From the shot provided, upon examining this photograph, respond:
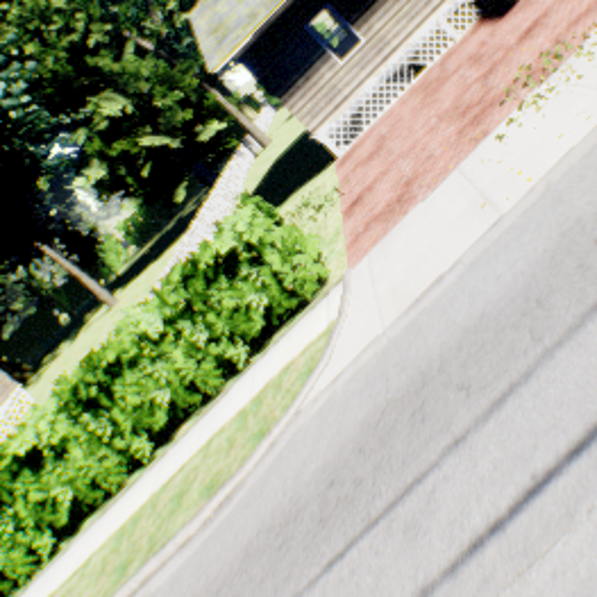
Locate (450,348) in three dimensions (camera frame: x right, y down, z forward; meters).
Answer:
(1.63, 0.49, 7.83)

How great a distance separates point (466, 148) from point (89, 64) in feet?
116

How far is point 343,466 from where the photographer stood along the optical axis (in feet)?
26.4

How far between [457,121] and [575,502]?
10352 millimetres

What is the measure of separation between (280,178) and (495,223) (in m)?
21.2

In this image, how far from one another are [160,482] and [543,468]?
8.37 meters

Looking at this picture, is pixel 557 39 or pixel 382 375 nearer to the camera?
pixel 382 375

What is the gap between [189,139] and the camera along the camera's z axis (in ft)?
145

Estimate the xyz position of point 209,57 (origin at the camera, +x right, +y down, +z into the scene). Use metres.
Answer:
(-2.54, -6.94, 20.38)

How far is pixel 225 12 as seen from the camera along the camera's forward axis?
21.9m

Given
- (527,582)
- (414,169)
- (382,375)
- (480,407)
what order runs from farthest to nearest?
(414,169), (382,375), (480,407), (527,582)

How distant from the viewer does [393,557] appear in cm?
630

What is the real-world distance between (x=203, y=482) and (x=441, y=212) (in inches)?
199

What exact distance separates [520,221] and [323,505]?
380 centimetres

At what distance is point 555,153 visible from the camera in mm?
8934

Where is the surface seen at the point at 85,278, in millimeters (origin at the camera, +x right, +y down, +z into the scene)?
(-12600, -1651, 46306)

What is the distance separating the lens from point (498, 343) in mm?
7086

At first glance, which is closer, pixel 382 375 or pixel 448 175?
pixel 382 375

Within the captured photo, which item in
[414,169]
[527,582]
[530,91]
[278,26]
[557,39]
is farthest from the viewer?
[278,26]

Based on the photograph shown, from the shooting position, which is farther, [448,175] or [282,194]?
[282,194]

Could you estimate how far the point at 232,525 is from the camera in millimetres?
9435

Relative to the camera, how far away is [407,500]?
6663 mm

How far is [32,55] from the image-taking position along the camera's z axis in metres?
42.0
